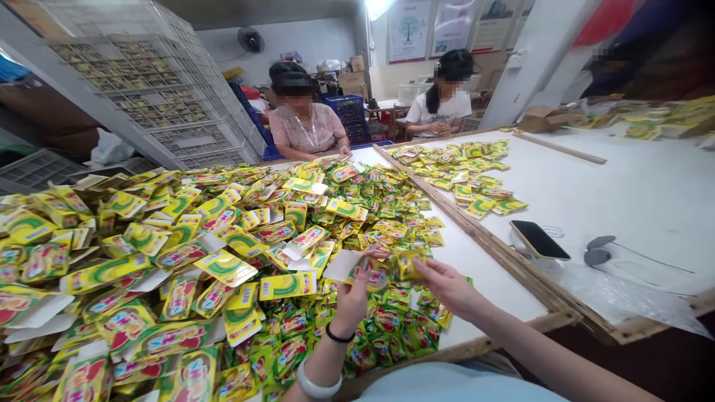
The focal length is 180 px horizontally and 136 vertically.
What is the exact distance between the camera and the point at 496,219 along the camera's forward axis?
58.8 centimetres

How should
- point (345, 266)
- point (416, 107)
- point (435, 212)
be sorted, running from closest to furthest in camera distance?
point (345, 266) → point (435, 212) → point (416, 107)

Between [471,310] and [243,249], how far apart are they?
1.521 feet

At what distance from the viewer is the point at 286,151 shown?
101.0cm

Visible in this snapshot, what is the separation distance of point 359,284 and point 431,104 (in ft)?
4.85

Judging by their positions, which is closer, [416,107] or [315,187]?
[315,187]

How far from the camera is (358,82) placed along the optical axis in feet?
11.88

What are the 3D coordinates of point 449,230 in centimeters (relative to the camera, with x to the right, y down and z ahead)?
(27.3, 12.7, 54.7)

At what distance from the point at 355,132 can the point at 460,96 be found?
2.03 metres

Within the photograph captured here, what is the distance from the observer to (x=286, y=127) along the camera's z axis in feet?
3.35

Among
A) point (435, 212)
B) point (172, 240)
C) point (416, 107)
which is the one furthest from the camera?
point (416, 107)

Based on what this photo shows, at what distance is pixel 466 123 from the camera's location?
3087 millimetres

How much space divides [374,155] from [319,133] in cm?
38.2

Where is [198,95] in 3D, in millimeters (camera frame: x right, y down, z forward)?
(-1236, -1054, 1330)

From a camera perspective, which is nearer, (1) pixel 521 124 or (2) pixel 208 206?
(2) pixel 208 206

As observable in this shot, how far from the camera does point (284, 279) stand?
394 mm

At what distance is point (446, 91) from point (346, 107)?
186.2cm

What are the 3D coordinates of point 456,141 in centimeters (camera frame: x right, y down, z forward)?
(62.9, -51.3, 116.5)

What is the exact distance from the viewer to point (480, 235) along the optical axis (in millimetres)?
509

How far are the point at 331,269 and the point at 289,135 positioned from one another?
107.2 cm

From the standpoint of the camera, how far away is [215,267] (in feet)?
1.23

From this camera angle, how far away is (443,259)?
0.47 meters

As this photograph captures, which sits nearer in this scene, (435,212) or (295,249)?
(295,249)
